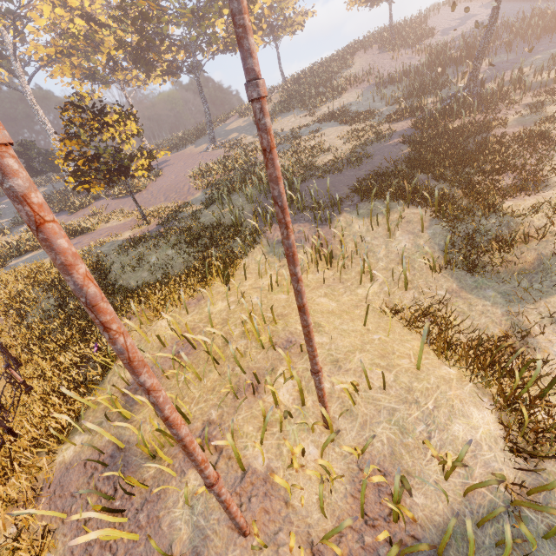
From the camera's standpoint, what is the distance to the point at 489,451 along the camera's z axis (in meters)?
4.41

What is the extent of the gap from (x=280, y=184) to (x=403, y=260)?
6500 millimetres

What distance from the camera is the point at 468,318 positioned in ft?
24.1

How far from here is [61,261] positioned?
190 cm

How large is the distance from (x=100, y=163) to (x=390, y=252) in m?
16.3

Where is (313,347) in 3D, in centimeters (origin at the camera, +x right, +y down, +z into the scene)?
(54, 106, 426)

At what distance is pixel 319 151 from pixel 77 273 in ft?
66.8

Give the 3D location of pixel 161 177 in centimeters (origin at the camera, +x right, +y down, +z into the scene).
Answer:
(-1170, -1005, 2784)

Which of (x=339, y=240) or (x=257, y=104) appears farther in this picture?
(x=339, y=240)

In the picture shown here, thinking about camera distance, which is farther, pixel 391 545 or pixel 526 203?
pixel 526 203

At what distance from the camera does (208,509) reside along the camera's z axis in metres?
4.41

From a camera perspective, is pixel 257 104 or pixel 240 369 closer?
pixel 257 104

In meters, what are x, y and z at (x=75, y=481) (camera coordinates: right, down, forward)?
(-4.14, 4.15, 5.67)

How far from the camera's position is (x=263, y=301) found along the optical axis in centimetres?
906

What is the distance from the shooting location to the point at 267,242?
11984 mm

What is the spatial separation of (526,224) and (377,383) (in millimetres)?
7009

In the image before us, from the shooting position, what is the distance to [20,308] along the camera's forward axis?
12.4 m

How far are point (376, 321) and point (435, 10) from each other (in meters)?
53.8

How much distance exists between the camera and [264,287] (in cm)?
1003

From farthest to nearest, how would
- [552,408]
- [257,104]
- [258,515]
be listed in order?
[552,408] > [258,515] > [257,104]

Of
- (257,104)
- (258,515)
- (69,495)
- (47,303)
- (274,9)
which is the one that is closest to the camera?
(257,104)

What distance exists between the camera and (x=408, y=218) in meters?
10.6

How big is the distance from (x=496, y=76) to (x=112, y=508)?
2749 centimetres
